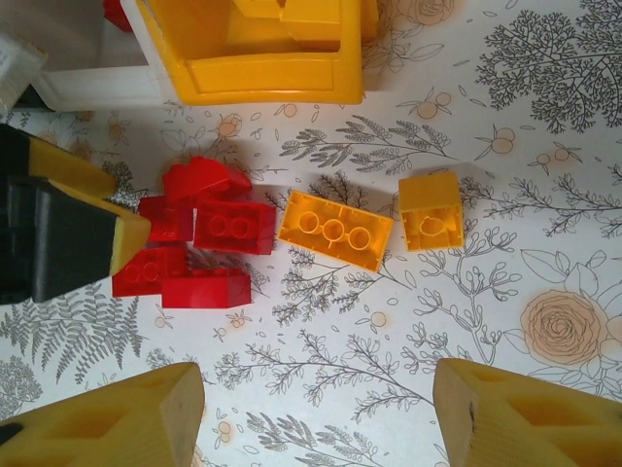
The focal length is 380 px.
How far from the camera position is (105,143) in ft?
1.006

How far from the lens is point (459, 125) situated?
0.223 meters

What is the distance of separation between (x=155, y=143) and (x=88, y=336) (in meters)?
0.161

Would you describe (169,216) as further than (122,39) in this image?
No

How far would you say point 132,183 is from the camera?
0.295m

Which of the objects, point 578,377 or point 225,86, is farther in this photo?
point 225,86

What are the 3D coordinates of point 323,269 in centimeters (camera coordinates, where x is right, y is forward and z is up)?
(0.6, 24.3, -2.3)

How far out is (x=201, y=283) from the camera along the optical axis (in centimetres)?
23.3

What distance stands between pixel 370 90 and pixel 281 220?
0.101 metres

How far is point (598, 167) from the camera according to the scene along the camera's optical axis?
0.200m

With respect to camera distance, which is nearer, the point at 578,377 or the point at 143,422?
the point at 143,422

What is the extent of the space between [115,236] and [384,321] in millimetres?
160

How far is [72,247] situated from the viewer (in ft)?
0.625

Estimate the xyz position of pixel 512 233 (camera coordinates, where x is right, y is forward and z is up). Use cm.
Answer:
(11.1, 21.0, 0.0)

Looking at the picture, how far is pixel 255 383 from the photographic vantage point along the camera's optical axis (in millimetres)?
252

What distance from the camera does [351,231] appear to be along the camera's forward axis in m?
0.217

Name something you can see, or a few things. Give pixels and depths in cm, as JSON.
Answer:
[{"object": "orange bin", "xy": [263, 82], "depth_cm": 22.4}]

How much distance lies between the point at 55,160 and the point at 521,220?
30.5 centimetres
